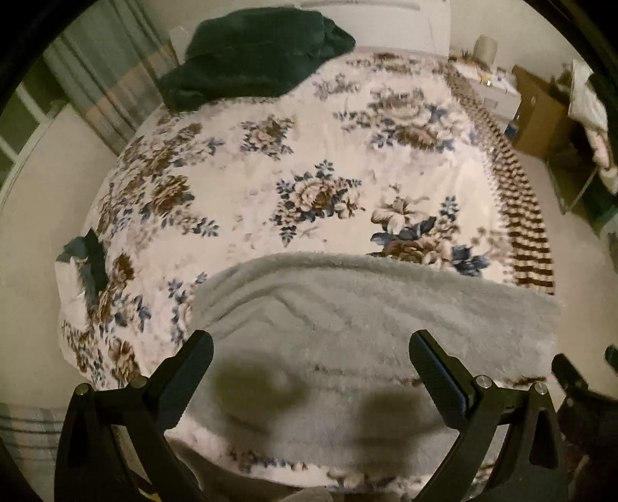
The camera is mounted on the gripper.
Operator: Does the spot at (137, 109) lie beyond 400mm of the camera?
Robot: Yep.
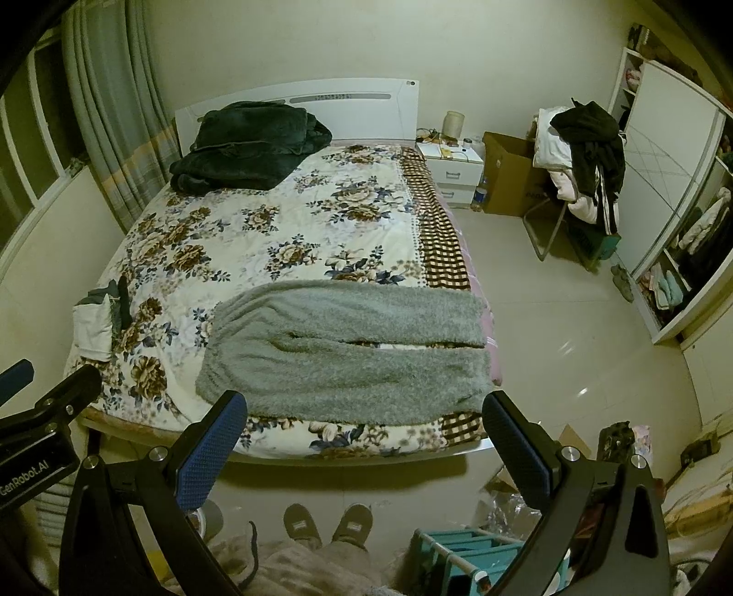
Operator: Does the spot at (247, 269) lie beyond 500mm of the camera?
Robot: Yep.
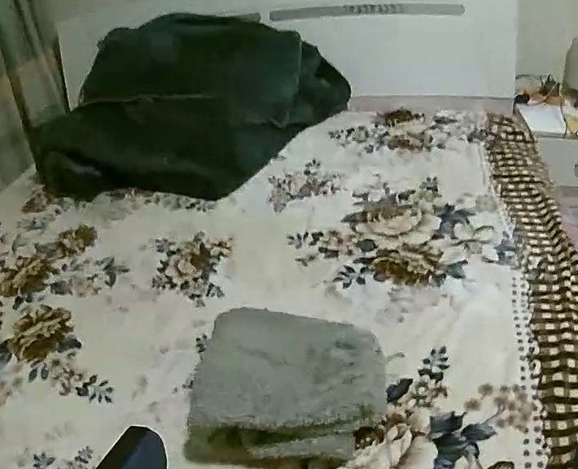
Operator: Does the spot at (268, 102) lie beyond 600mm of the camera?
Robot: Yep.
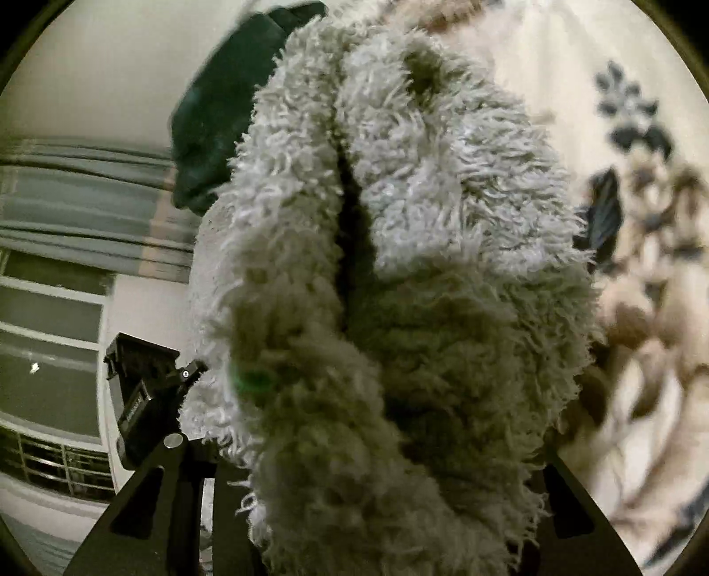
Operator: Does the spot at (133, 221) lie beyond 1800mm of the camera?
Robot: Nope.
